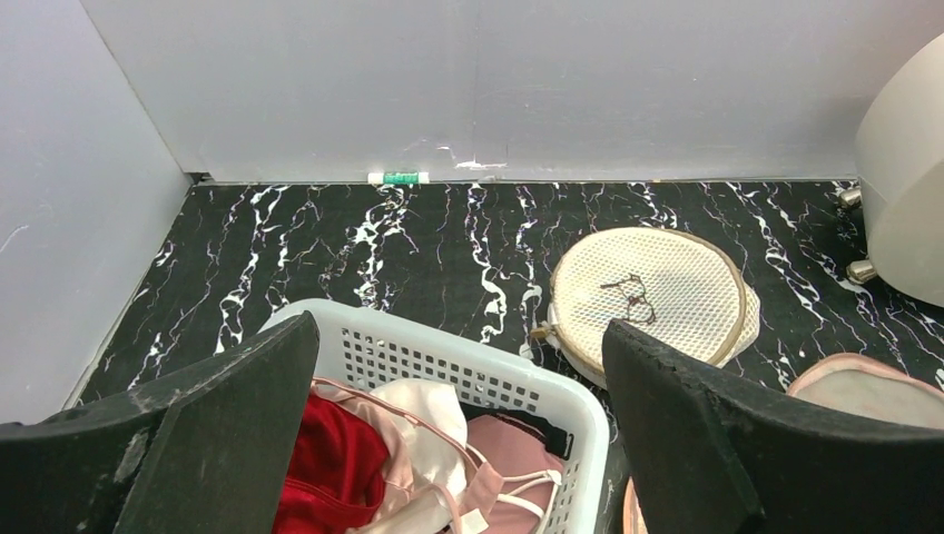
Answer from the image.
Input: how far do the fingers have to go forward to get to the white basket @ [379, 349]
Measure in mm. Return JSON.
Output: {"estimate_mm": 114}
Input: If we only count the gripper's forward direction, how far is the red garment @ [332, 490] from the fingertips (mm)? Return JSON.
Output: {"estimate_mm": 12}
Input: Where's the red garment @ [332, 490] relative to the claw, left or right? Return JSON.
Output: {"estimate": "left"}
